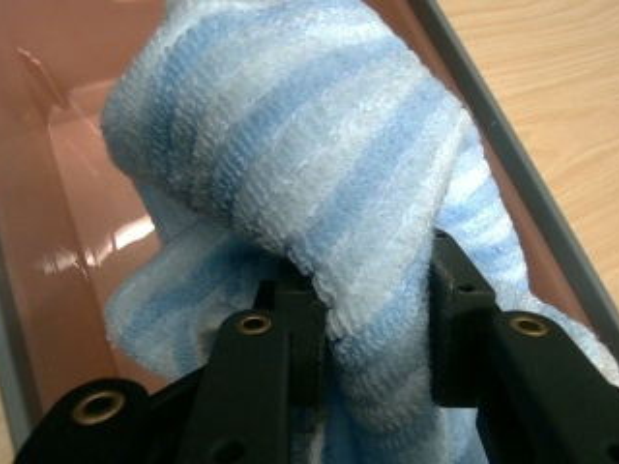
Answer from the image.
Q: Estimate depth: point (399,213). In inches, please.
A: 3.2 inches
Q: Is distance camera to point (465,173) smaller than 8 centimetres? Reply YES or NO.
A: NO
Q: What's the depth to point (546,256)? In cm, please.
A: 16.9 centimetres
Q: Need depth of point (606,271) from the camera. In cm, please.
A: 26.8 centimetres
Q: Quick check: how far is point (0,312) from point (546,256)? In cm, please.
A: 18.8 centimetres
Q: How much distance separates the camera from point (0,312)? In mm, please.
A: 112 millimetres
